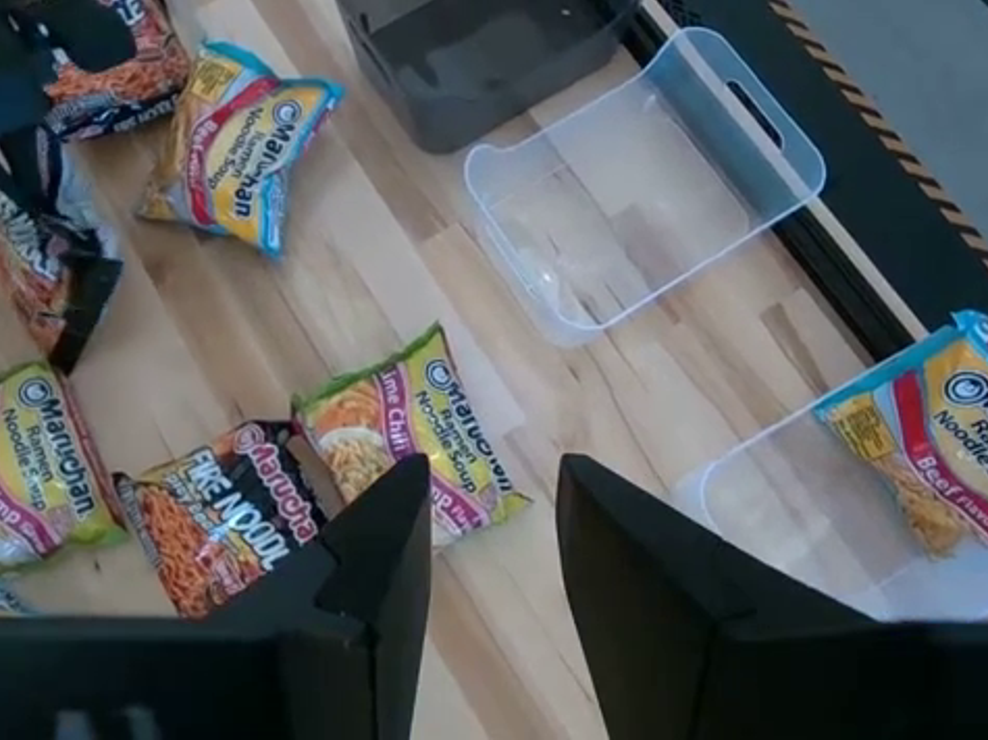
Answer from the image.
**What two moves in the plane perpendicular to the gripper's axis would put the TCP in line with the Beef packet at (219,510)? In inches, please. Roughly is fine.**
left by 6 inches, then down by 6 inches

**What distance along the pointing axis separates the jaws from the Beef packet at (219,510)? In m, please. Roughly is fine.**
around 0.25 meters

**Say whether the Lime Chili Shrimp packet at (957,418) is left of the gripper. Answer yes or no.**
no

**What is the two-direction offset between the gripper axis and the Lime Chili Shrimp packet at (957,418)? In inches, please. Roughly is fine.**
right by 11 inches, then down by 4 inches

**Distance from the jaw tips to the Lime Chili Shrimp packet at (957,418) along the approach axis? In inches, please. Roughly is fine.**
around 10 inches

